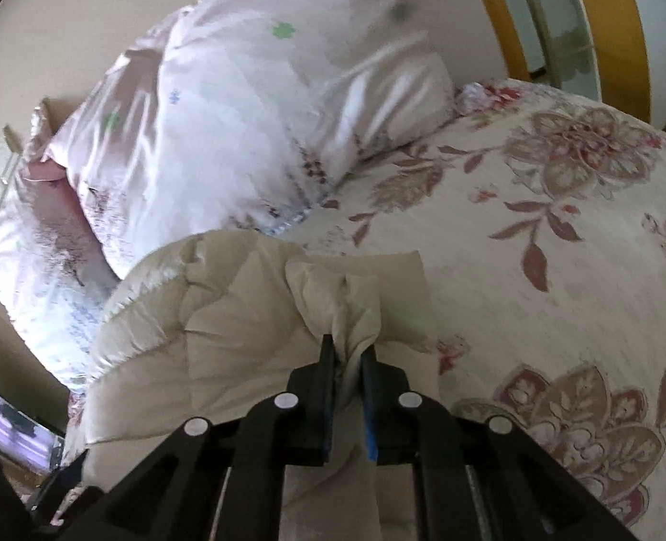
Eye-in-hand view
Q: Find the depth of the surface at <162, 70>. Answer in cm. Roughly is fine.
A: approx. 25 cm
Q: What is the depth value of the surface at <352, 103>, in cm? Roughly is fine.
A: approx. 26 cm
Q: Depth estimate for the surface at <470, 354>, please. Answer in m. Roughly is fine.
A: approx. 0.15 m
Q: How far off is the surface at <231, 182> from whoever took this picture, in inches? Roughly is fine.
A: approx. 11 in
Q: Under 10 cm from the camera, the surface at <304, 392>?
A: yes
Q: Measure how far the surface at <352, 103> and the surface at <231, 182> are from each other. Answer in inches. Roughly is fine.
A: approx. 6 in
